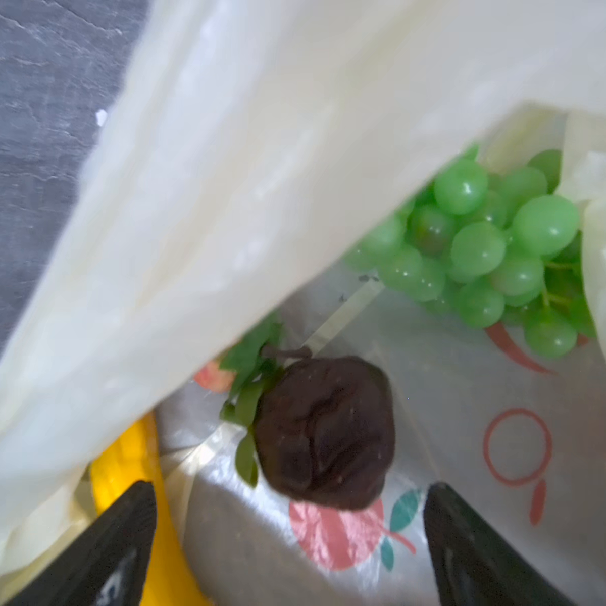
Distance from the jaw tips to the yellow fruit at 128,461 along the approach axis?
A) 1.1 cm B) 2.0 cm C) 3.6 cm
C) 3.6 cm
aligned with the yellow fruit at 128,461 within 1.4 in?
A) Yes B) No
B) No
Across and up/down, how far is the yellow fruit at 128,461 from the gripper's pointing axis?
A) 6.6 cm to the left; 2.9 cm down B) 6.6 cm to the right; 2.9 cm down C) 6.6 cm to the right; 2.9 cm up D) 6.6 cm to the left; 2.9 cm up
A) 6.6 cm to the left; 2.9 cm down
